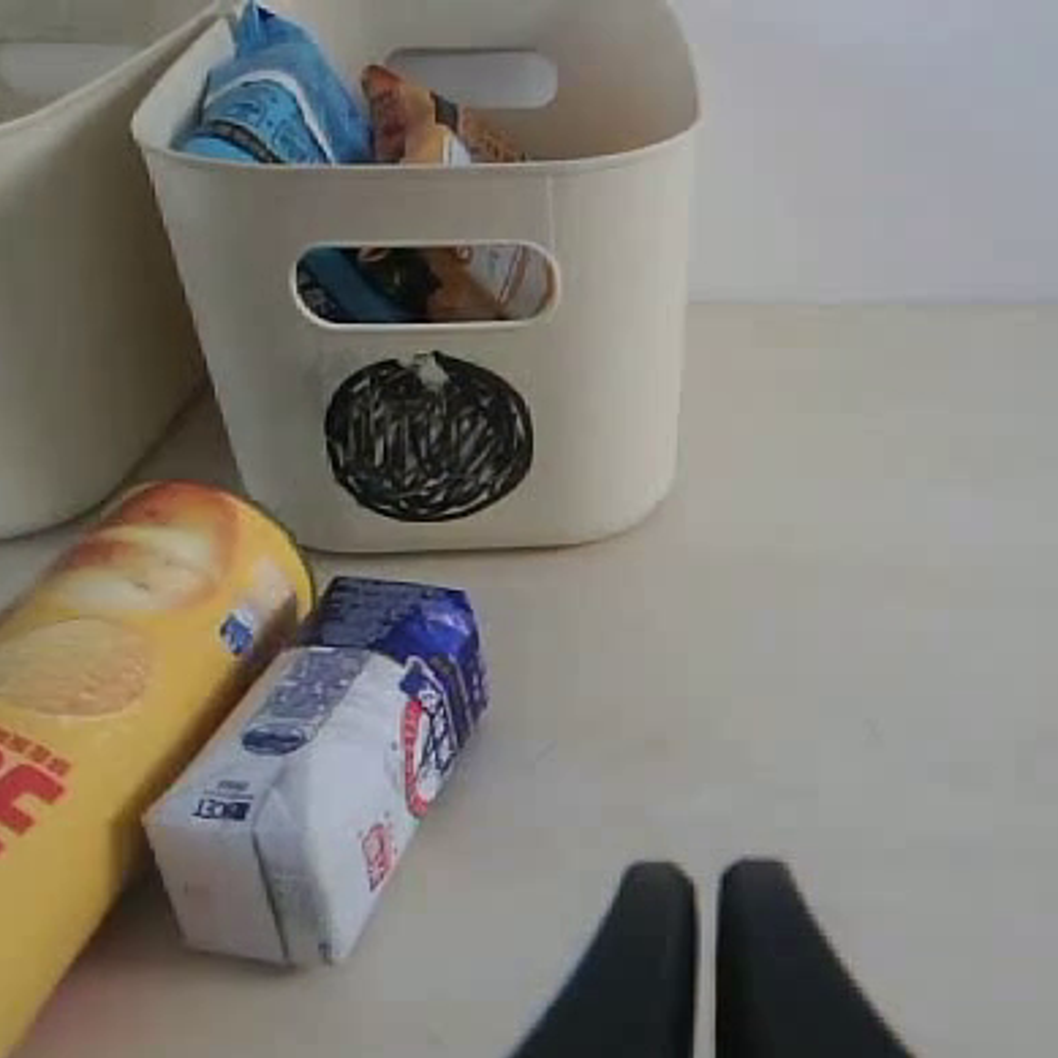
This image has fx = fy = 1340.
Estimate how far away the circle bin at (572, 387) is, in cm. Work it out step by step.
Actual size ≈ 15.8 cm
Edge pixels: (183, 276), (686, 276)
Size in pixels = 686 − 183 = 503 px
Distance from the camera = focal length × actual size ÷ size in pixels = 1340 × 15.8 ÷ 503 = 42.1 cm
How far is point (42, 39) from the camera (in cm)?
60.3
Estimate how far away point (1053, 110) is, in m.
0.61
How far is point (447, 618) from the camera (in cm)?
37.9
